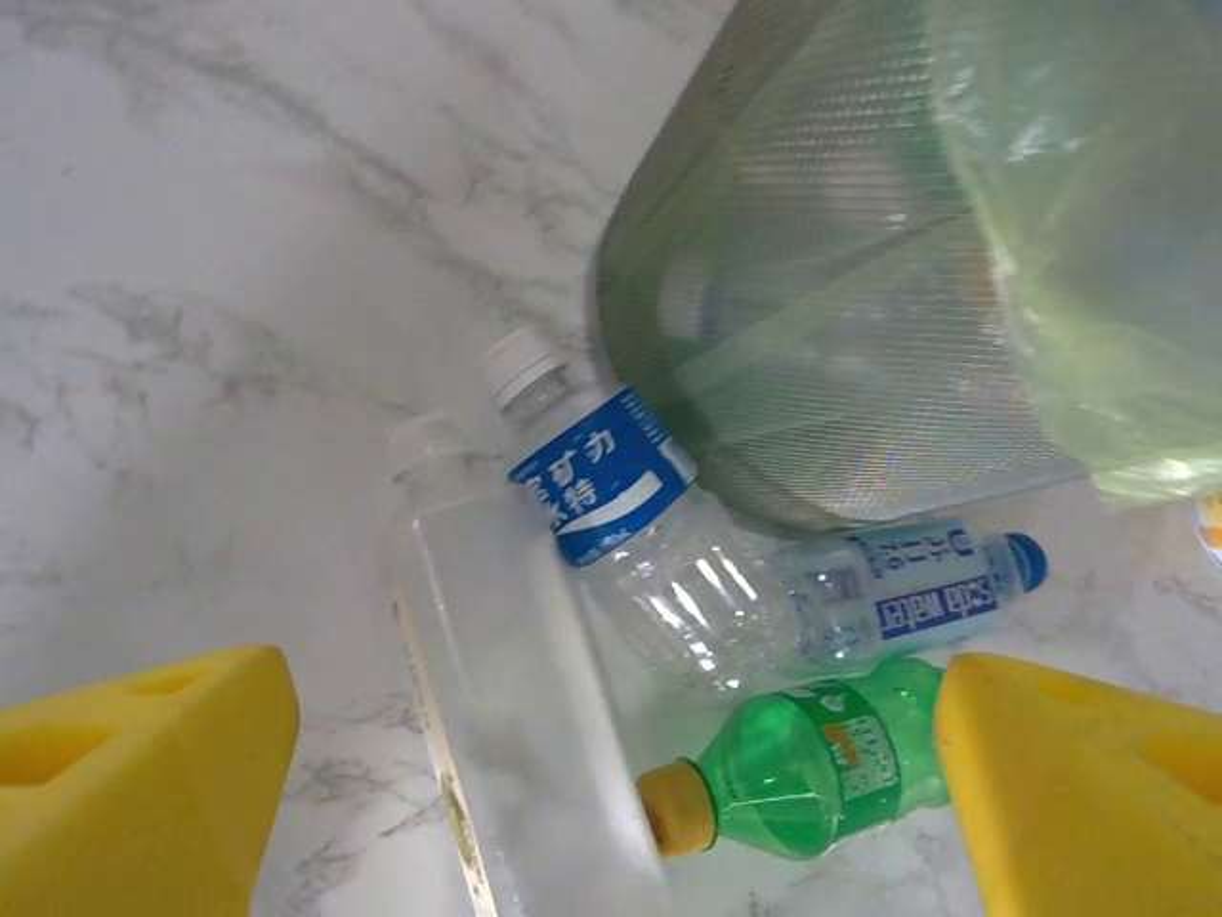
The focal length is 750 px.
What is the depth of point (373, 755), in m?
0.26
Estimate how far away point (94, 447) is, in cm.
25.7
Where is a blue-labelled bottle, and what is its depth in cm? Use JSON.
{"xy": [659, 554], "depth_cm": 27.5}
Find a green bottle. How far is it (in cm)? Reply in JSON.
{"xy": [812, 765], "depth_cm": 27.2}
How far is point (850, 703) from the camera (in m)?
0.29
